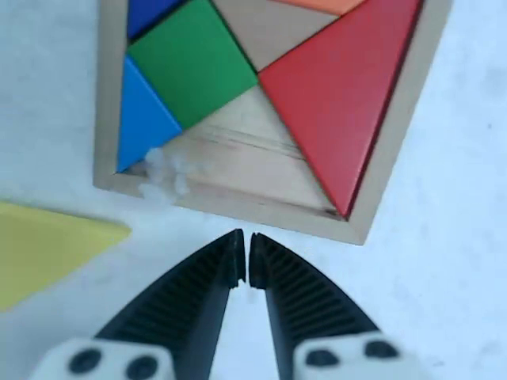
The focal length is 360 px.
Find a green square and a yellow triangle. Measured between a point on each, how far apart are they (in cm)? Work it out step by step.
Green square: pixel (192, 62), depth ~ 13.3 cm
Yellow triangle: pixel (44, 245), depth ~ 17.5 cm
Difference across the image ~ 10.9 cm
Depth difference = 17.5 - 13.3 = 4.2 cm
Distance = sqrt(difference across the image**2 + depth difference**2) = sqrt(10.9**2 + 4.2**2) = 11.7 cm
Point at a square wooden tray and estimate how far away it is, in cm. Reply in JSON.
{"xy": [259, 180], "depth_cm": 16.1}
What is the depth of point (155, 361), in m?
0.073
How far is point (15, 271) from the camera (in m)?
0.182
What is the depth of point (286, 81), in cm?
13.8
